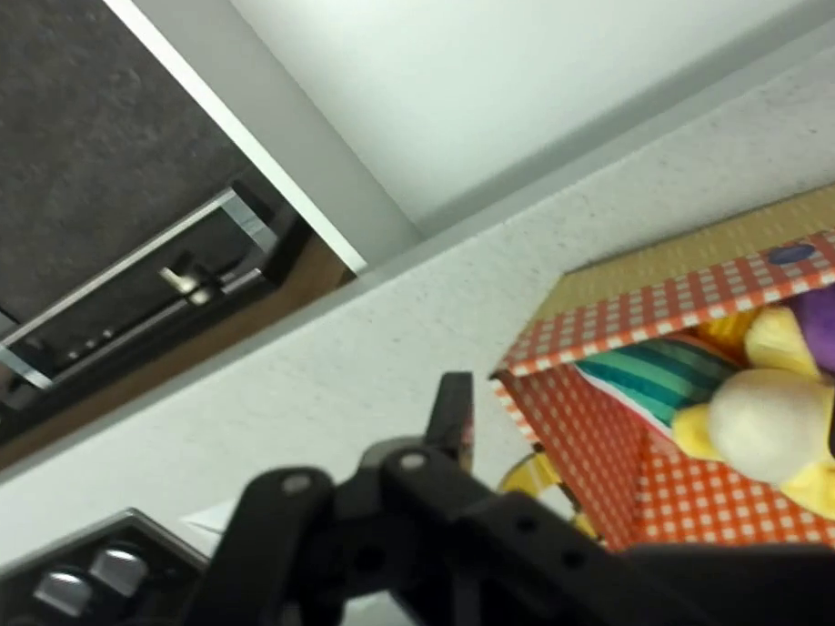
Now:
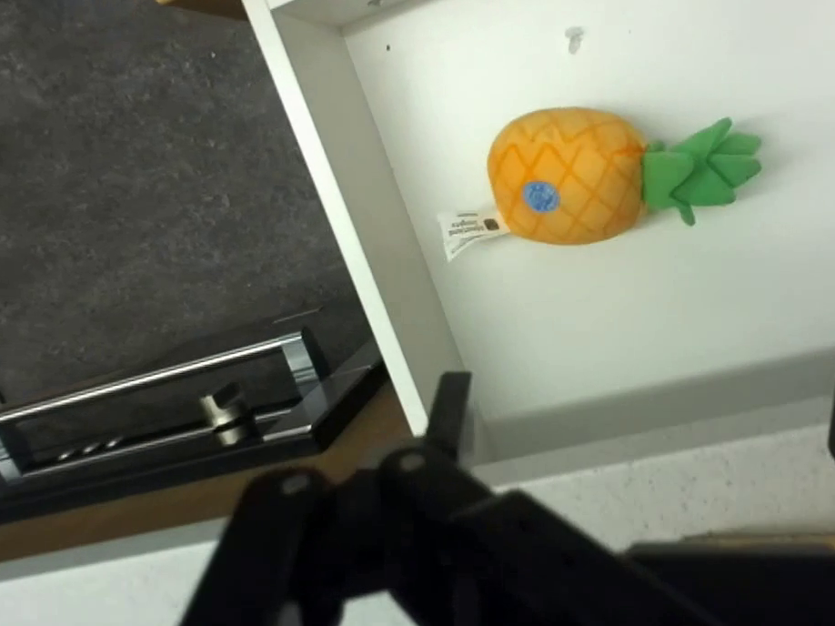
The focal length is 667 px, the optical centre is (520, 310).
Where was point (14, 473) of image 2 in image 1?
[44, 380]
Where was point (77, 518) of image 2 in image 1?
[102, 399]
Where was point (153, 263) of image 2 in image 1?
[94, 160]
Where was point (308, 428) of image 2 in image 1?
[258, 271]
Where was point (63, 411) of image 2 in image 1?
[61, 319]
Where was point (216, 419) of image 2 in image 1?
[181, 286]
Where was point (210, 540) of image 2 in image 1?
[192, 382]
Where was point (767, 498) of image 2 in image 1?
[625, 218]
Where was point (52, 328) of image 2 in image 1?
[32, 249]
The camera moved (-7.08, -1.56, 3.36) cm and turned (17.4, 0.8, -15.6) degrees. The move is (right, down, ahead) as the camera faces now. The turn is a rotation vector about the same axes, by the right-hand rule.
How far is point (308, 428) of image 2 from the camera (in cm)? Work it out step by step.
Same point in image 1: (258, 271)
Lens distortion: small
Corrected for the turn = (258, 271) rotated by (-17.4, -0.8, 15.6) degrees = (237, 402)
Disparity in x = 237 − 308 = -71 px
Pixels from centre = 237 − 520 = -283 px
Depth = (focal length × move right − pixels from centre × move ahead) ÷ disparity = (667 × (-7.08) − (-283) × 3.36) ÷ (-71) = (-4722.36 − (-950.88)) ÷ (-71) = -3771.48 ÷ (-71) = 53.1 cm
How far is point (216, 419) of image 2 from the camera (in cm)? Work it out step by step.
Same point in image 1: (181, 286)
Lens distortion: small
Corrected for the turn = (181, 286) rotated by (-17.4, -0.8, 15.6) degrees = (156, 395)
Disparity in x = 156 − 216 = -60 px
Pixels from centre = 156 − 520 = -364 px
Depth = (focal length × move right − pixels from centre × move ahead) ÷ disparity = (667 × (-7.08) − (-364) × 3.36) ÷ (-60) = (-4722.36 − (-1223.04)) ÷ (-60) = -3499.32 ÷ (-60) = 58.3 cm
